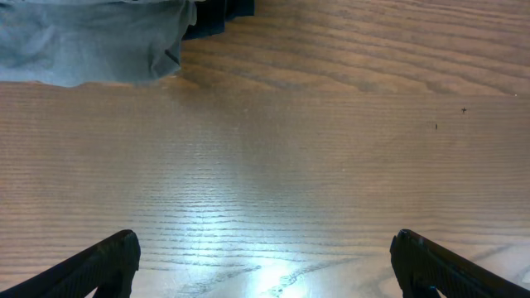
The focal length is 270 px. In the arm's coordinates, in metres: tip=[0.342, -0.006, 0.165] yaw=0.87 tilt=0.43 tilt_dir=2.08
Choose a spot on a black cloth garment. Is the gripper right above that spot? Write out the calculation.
Black cloth garment: pixel (219, 16)
Spot straight below the gripper: (238, 173)
Gap right in the image ≈ -0.018 m
Gap up in the image ≈ 0.122 m
Image right, in the arm's axes = (cos(yaw), sin(yaw)) = (cos(0.87), sin(0.87)) = (0.645, 0.764)
Image up, in the arm's axes = (-sin(yaw), cos(yaw)) = (-0.764, 0.645)
Move = gap right * image right + gap up * image up = -0.018 * (0.645, 0.764) + 0.122 * (-0.764, 0.645) = (-0.105, 0.065) m
Goal = tip + move = (0.342, -0.006) + (-0.105, 0.065) = (0.237, 0.059) m
Length of the move = sqrt((-0.105)^2 + 0.065^2) = 0.123 m
Lined up (within 0.02 m)? 0.123 >= 0.02, so no
